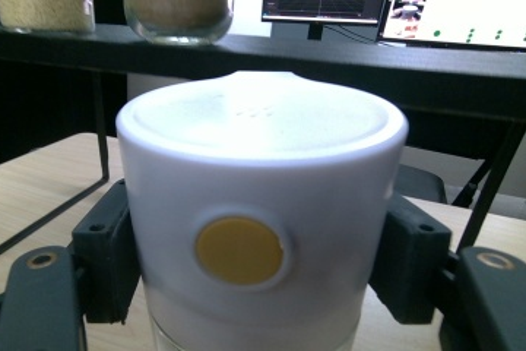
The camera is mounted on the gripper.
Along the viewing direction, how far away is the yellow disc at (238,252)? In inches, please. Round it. around 2 in
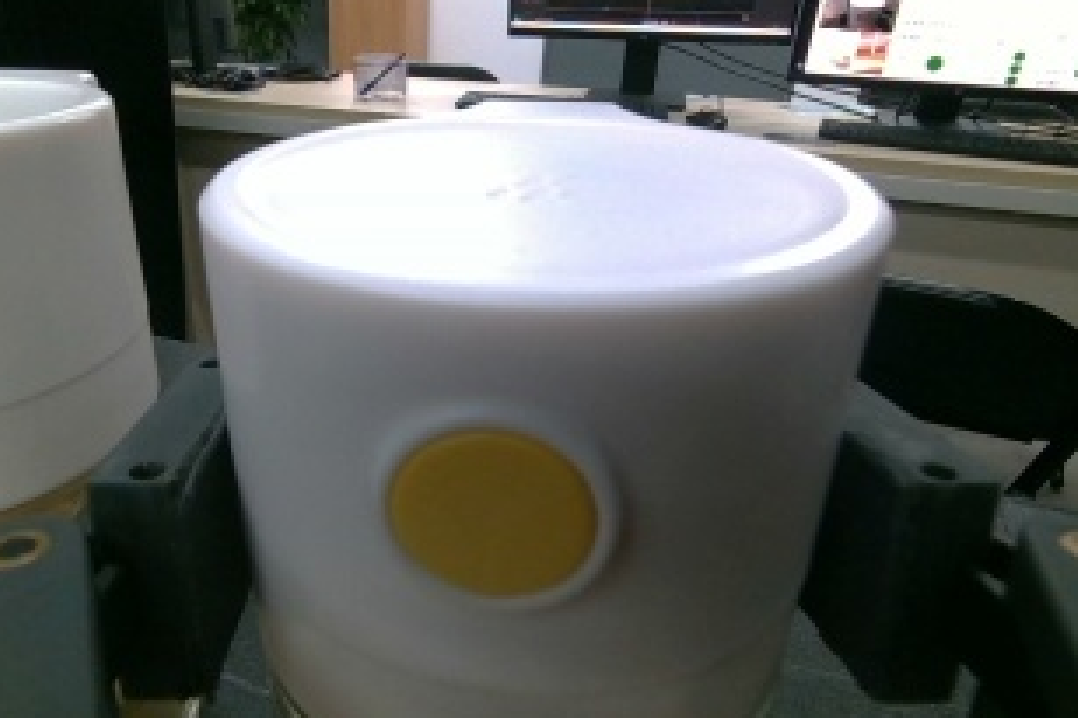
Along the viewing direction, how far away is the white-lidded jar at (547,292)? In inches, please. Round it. around 2 in
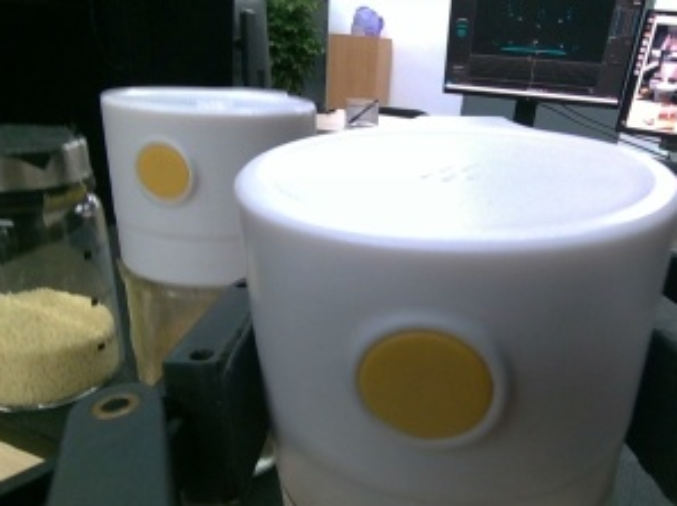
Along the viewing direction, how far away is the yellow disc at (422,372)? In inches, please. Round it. around 2 in
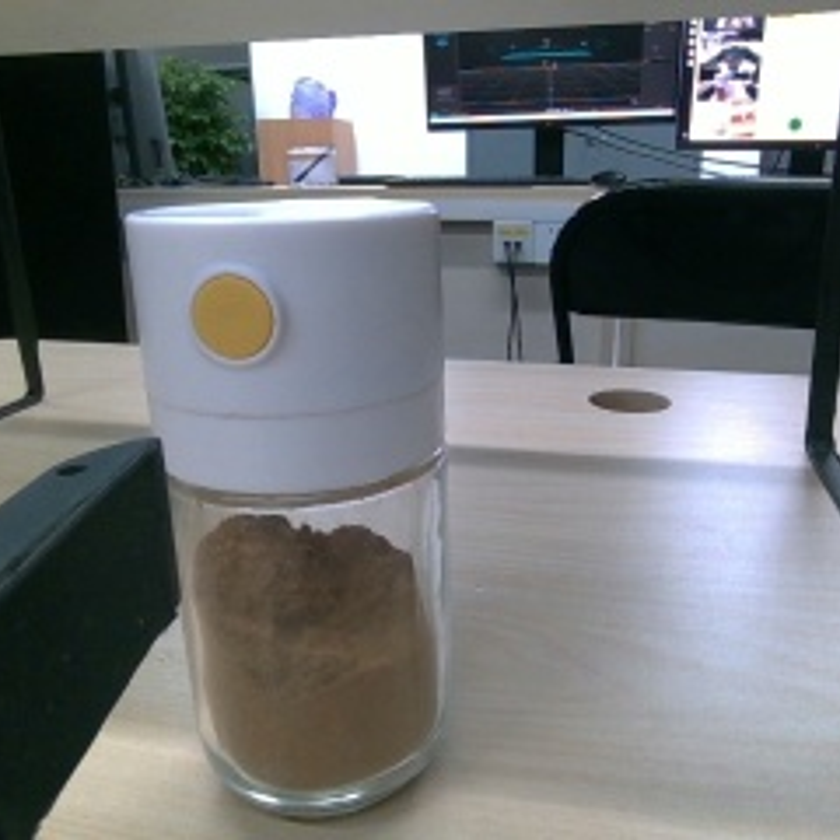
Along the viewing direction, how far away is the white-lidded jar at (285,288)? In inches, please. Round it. around 5 in
